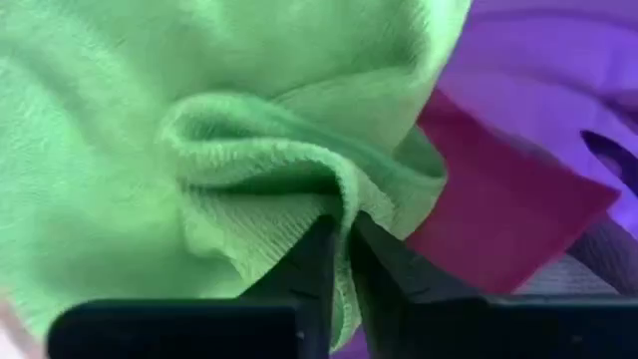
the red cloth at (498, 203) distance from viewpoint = 0.123m
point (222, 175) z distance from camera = 0.112m
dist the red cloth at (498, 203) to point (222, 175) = 0.103m
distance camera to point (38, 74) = 0.103m
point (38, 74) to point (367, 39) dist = 0.108m
